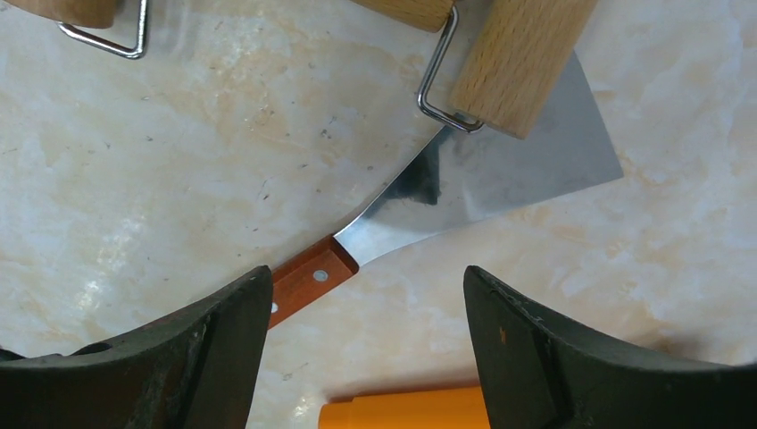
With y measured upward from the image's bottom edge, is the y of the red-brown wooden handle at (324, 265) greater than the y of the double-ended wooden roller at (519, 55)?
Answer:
no
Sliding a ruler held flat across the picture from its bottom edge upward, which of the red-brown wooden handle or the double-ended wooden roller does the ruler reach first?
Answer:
the red-brown wooden handle
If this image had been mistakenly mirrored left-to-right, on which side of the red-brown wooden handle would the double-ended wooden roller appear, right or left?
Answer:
left
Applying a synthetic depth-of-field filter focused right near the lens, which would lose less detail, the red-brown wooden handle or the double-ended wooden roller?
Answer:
the double-ended wooden roller
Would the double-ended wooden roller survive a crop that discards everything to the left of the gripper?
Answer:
yes
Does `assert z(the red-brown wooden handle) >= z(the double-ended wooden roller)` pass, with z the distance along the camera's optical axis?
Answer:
yes
